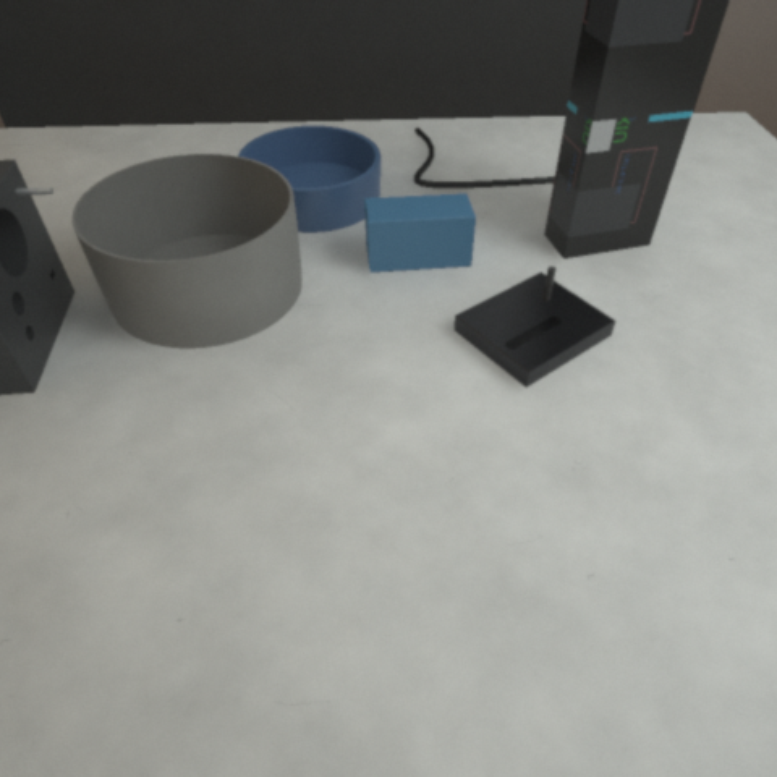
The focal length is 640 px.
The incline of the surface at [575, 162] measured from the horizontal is 89°.
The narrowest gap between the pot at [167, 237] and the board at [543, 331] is 4.8 in.
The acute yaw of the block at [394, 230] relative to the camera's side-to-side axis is 6°.
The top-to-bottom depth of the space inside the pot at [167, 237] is 2.7 in.
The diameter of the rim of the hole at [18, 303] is 0.6 in.
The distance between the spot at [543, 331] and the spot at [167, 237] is 12.4 in.
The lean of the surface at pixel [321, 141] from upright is 2°.
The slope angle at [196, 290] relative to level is 89°.
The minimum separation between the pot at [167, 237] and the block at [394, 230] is 2.1 in.
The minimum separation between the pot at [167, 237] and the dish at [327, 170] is 0.8 in.
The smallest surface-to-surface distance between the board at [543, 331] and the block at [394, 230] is 2.0 in.
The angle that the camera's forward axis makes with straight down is 44°.
